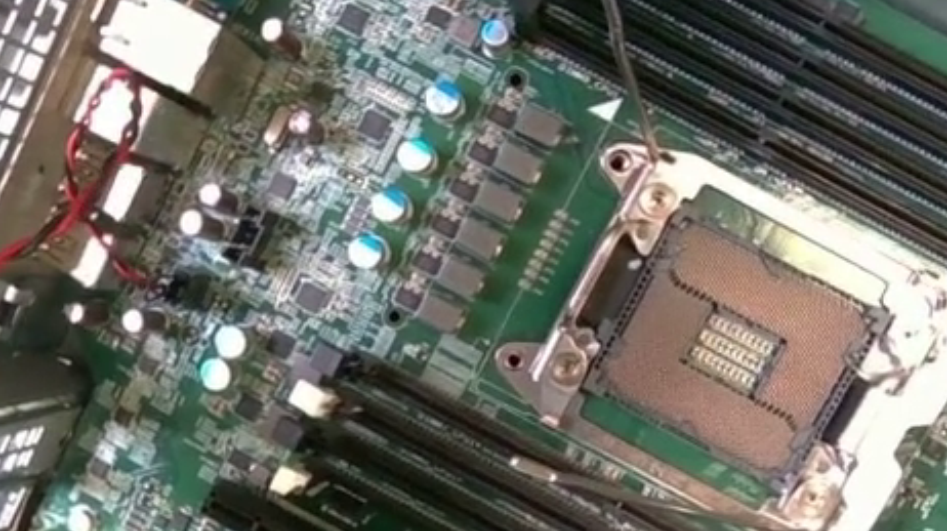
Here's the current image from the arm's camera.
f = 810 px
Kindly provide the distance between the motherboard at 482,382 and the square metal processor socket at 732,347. 6 cm.
